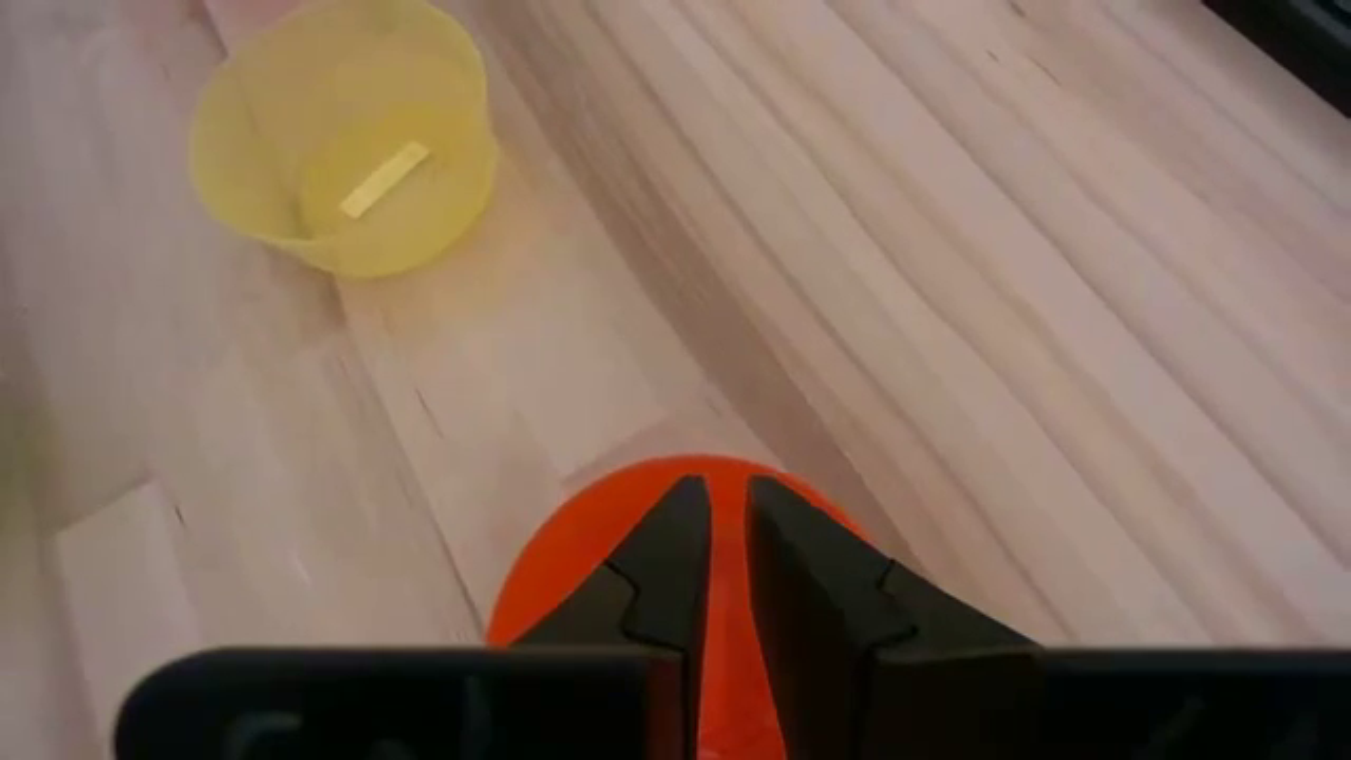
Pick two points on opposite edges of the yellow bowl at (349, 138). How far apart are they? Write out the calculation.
Real size ≈ 11.8 cm
Edge pixels: (191, 139), (497, 139)
Apparent size = 497 − 191 = 306 px
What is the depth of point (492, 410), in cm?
26.3
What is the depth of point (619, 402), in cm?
25.9
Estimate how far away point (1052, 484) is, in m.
0.235
